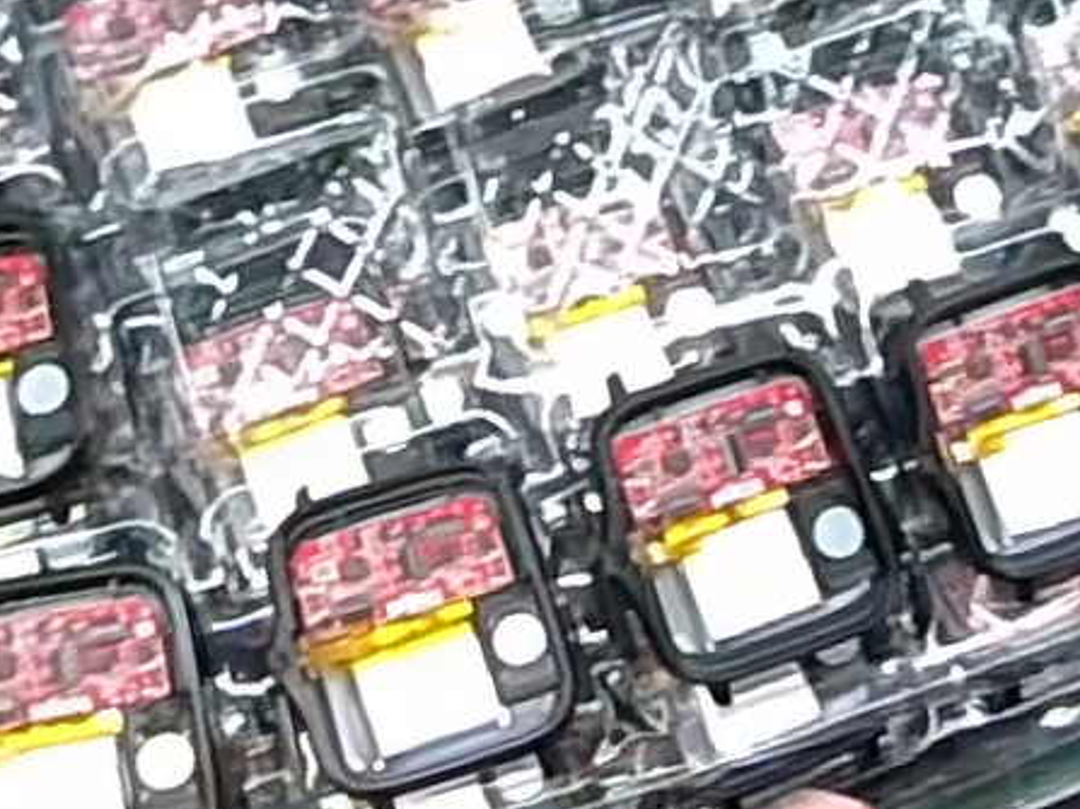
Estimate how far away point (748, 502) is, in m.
0.221
